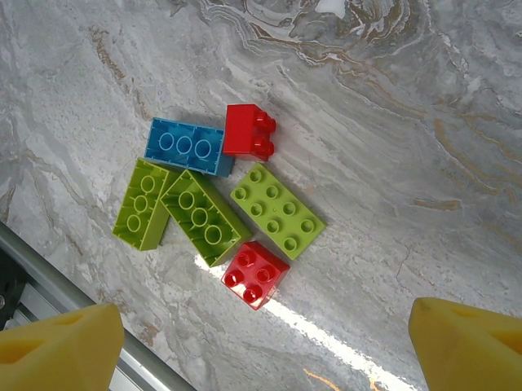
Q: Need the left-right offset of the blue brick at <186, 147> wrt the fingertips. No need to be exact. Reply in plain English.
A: The left/right displacement of the blue brick at <186, 147> relative to the tool tip is 6 centimetres to the left.
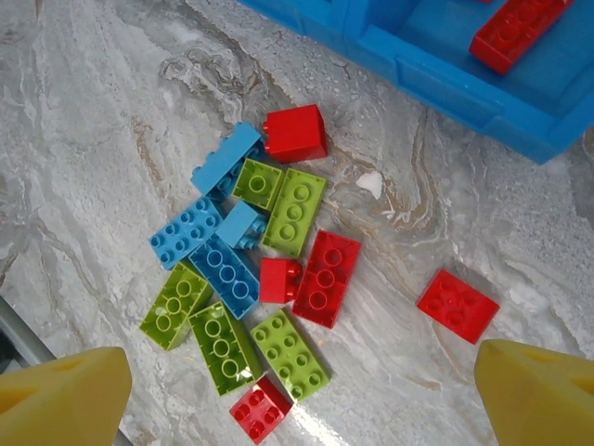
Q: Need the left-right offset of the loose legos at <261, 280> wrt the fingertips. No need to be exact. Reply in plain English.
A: The left/right displacement of the loose legos at <261, 280> relative to the tool tip is 3 centimetres to the left.
